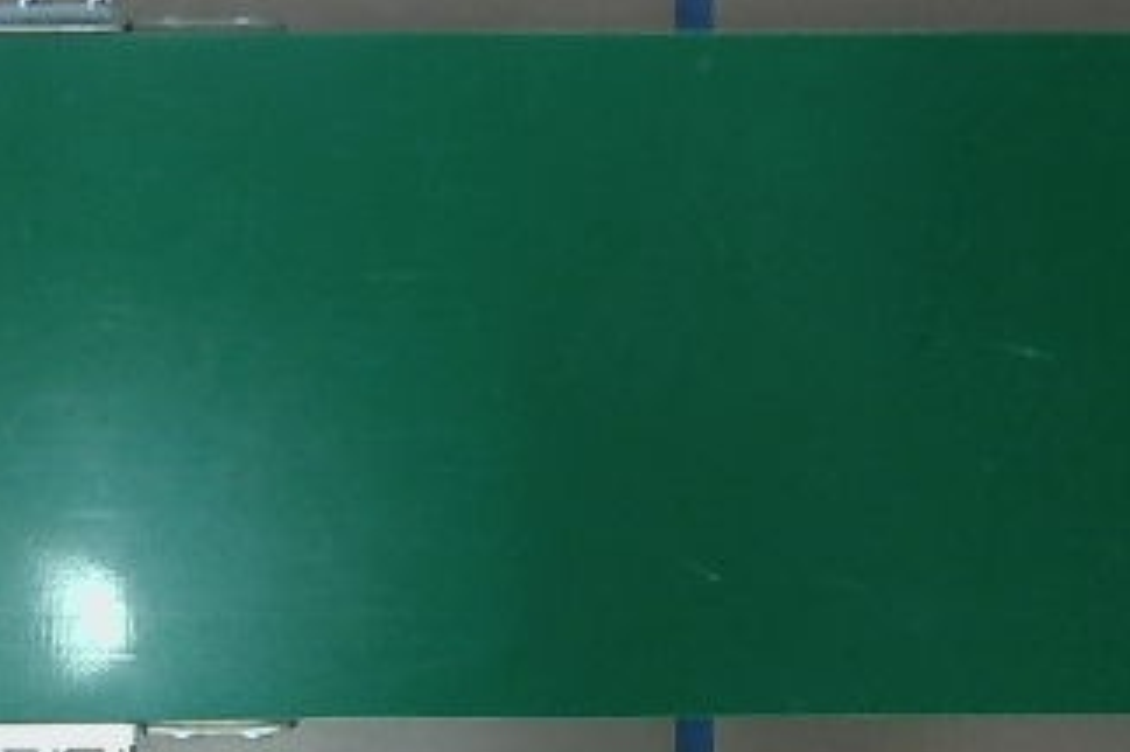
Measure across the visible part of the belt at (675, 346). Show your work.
True size ≈ 14.7 cm
Endpoints: (675, 36), (675, 715)
Apparent size = 715 - 36 = 679 px
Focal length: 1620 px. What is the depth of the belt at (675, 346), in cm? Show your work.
Depth = focal length * true size / apparent size = 1620 * 14.7 / 679 = 35.1 cm
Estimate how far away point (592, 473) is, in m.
0.356
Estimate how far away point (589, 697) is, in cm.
35.9
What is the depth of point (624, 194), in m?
0.351
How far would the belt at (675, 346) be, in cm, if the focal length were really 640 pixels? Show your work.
Depth = focal length * true size / apparent size = 640 * 14.7 / 679 = 13.9 cm
